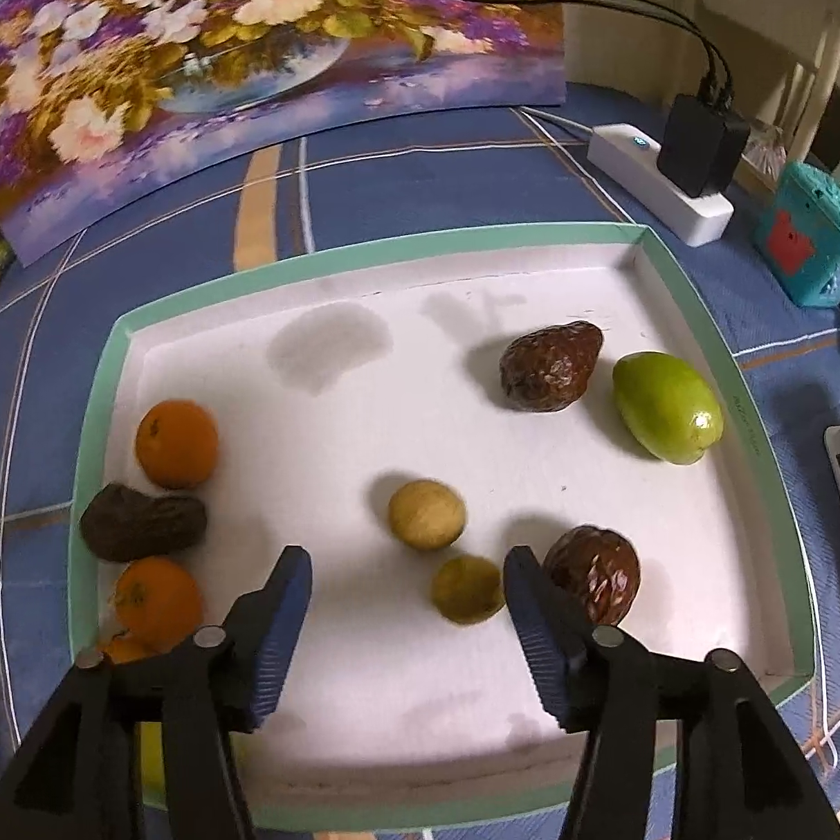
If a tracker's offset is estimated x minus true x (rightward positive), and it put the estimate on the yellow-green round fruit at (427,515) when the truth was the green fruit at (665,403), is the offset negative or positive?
negative

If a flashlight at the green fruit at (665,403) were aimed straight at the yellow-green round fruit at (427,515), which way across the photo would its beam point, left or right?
left

